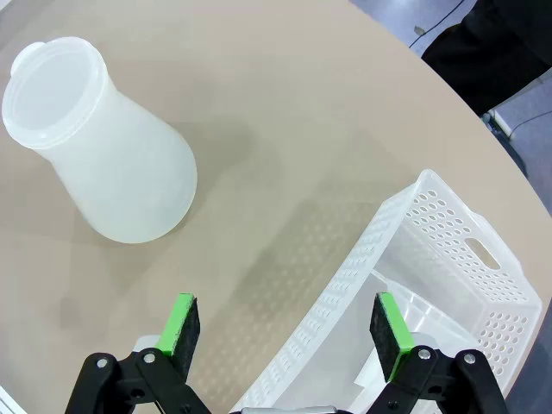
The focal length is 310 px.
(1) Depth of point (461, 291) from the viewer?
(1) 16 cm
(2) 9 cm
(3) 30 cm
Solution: 3
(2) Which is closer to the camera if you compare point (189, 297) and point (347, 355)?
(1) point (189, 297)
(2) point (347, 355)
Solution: 1
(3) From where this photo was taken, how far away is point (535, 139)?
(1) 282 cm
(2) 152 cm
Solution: 2
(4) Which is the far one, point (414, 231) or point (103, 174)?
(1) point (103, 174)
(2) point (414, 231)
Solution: 2
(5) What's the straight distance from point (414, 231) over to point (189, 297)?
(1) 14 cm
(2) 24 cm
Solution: 2
